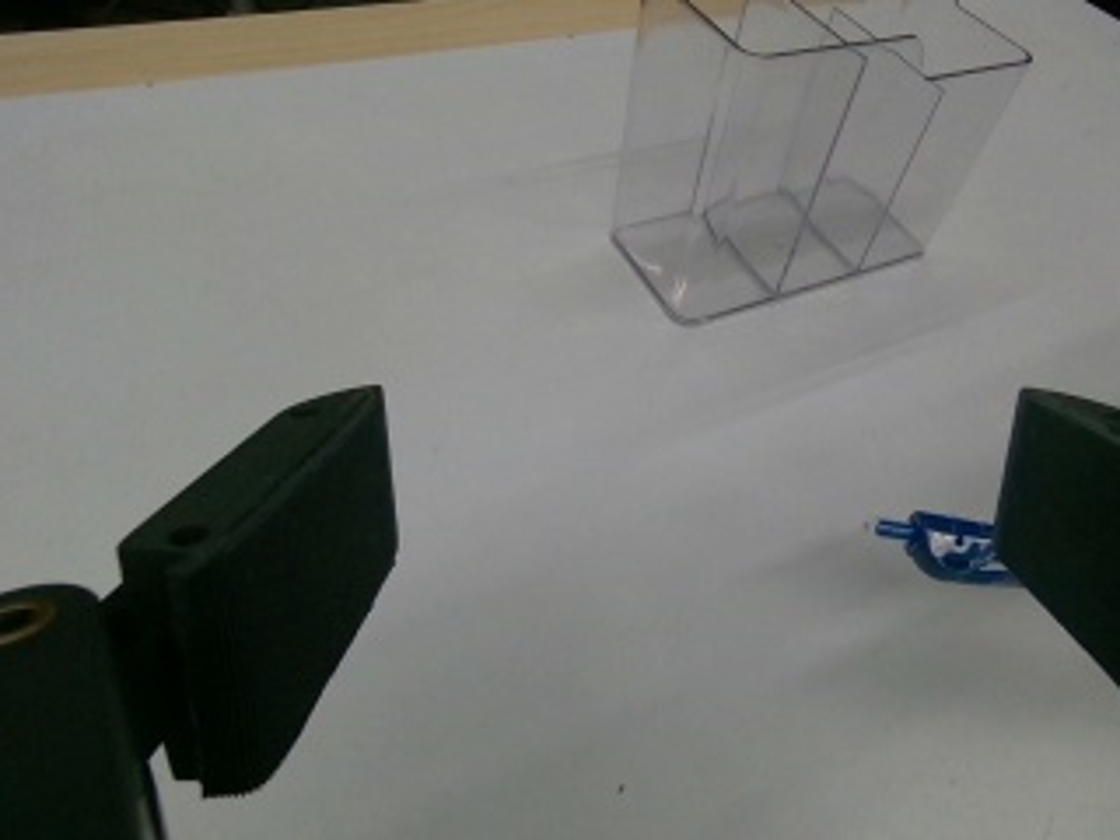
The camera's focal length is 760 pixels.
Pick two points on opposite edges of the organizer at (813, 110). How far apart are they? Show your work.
Physical size ≈ 13.2 cm
Edges: (621, 161), (971, 161)
Size in the image = 971 − 621 = 350 px
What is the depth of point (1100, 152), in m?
0.405
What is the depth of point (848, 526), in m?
0.234
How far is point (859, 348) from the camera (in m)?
0.284
